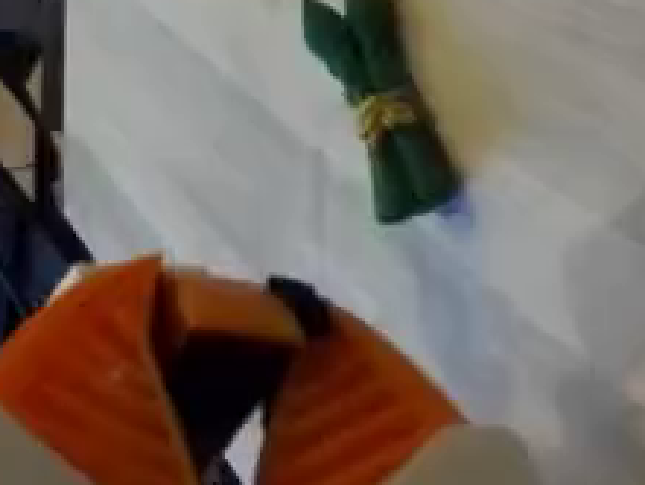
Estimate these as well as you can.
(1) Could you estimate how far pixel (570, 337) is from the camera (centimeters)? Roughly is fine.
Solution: About 35 cm.
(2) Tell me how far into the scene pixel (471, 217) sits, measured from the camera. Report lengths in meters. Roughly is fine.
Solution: About 0.39 m.
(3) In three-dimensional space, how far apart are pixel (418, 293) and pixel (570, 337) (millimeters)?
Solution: About 86 mm.
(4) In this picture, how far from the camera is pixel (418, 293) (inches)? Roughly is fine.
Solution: About 17 in.
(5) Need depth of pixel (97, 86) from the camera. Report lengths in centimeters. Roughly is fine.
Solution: About 77 cm.
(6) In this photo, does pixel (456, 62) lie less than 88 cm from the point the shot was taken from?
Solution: Yep.
